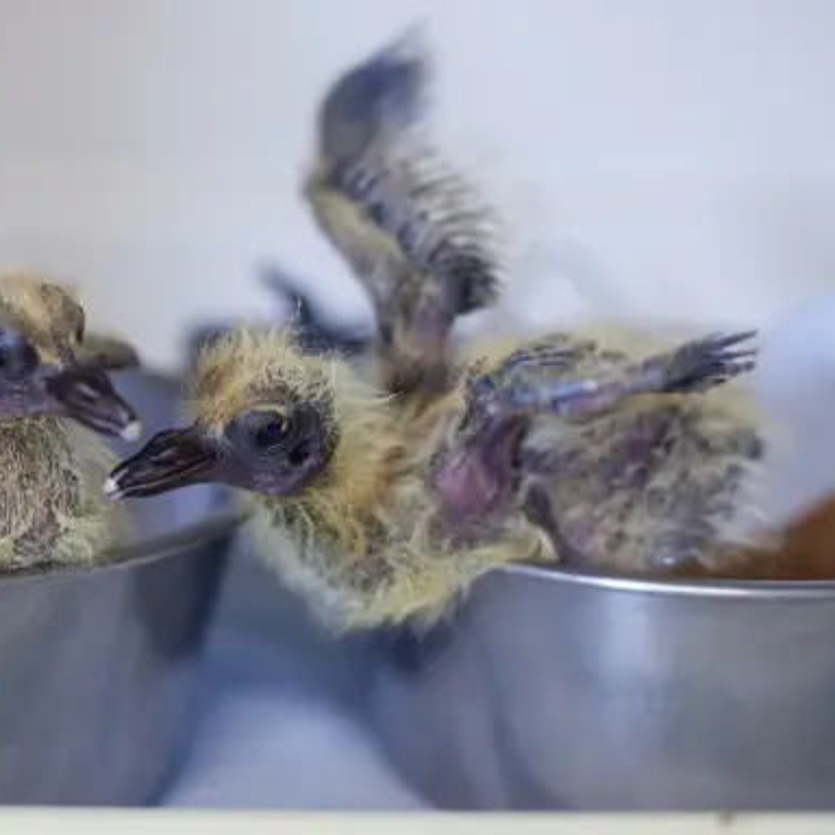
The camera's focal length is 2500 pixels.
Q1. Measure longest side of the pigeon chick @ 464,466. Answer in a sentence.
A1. The length of the pigeon chick @ 464,466 is about 11.8 centimetres.

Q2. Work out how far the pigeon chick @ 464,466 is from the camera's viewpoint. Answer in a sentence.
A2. The range from the camera to the pigeon chick @ 464,466 is 44.9 centimetres.

